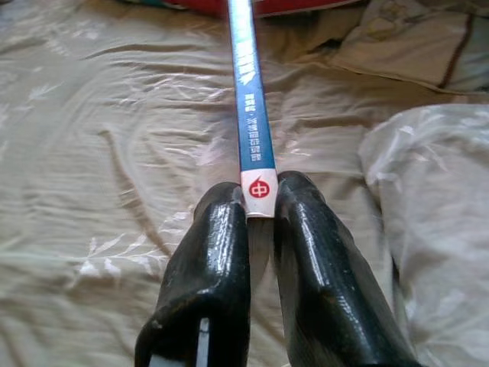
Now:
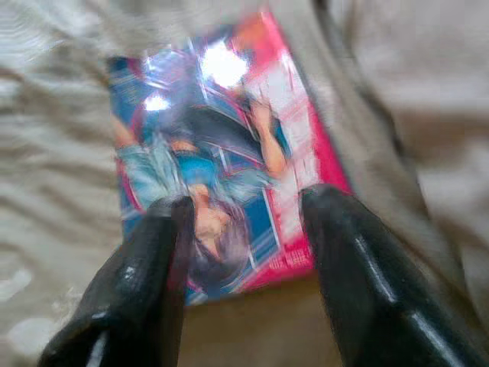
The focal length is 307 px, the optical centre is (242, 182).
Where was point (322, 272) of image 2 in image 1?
on the gripper
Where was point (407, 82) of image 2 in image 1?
out of view
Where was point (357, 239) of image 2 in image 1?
on the gripper
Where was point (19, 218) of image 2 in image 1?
out of view
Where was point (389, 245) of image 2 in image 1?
on the gripper
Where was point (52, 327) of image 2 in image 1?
out of view
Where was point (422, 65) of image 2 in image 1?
out of view
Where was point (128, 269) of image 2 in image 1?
on the gripper
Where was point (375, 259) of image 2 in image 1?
on the gripper
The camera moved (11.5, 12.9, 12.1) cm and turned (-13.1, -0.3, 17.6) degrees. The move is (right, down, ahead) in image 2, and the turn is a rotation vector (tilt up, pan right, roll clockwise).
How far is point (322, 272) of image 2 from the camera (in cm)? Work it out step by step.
In image 1: it moves with the camera, so can't triangulate
Depth by eye ≈ 8.9 cm
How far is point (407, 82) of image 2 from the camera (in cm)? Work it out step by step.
In image 1: out of view, so can't triangulate
Depth by eye ≈ 17.0 cm
